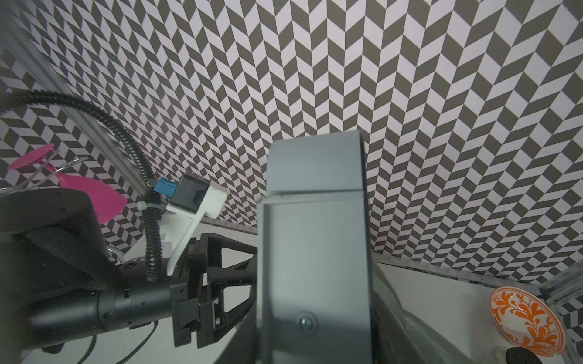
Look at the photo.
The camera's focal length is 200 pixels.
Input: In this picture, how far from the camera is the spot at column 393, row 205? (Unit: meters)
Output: roughly 0.441 m
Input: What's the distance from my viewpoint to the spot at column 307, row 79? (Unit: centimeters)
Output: roughly 32.7 cm
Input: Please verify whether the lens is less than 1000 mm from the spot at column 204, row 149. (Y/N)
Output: Y
